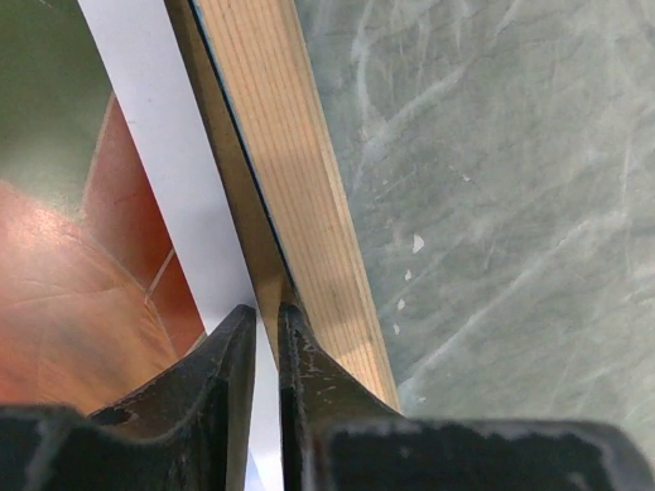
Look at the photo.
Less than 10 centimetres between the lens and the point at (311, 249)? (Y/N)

N.

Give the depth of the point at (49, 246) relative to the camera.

12.3 centimetres.

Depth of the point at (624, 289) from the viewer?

19.1 centimetres.

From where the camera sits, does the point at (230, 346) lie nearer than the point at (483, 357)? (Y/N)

Y.

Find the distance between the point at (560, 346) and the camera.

19.7 centimetres.

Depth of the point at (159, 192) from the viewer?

12.4 centimetres.

